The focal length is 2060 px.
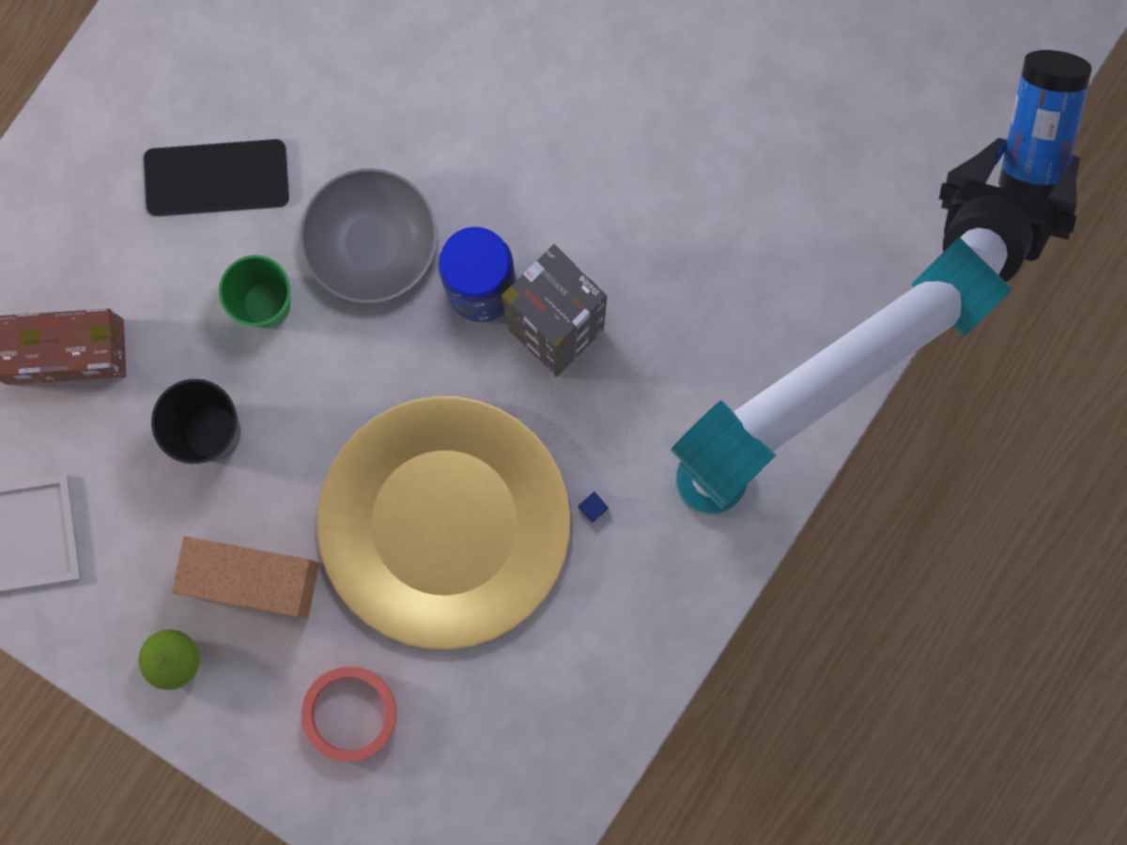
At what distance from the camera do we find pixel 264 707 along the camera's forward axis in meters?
2.136

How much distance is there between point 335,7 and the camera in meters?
2.221

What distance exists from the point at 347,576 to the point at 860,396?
57.1 centimetres

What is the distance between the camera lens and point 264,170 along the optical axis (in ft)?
7.192

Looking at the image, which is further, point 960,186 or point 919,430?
point 919,430

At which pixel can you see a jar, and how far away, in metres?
[476,273], 2.032 metres

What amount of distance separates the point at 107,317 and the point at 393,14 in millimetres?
451

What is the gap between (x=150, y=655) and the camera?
208.8 cm

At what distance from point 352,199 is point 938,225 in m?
0.624

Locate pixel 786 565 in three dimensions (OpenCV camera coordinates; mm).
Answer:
(329, 211, 3036)

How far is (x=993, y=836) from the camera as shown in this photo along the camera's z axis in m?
2.990

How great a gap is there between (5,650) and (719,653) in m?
0.745

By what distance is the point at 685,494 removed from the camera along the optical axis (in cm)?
212.5

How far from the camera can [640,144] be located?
86.69 inches

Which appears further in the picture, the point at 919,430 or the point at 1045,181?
the point at 919,430

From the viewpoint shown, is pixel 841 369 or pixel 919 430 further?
pixel 919 430

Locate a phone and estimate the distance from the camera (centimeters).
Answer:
[216, 177], 219.2 centimeters

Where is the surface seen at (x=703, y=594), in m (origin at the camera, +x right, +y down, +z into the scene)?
(0.147, 0.180, 2.147)

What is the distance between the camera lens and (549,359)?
208.3 cm
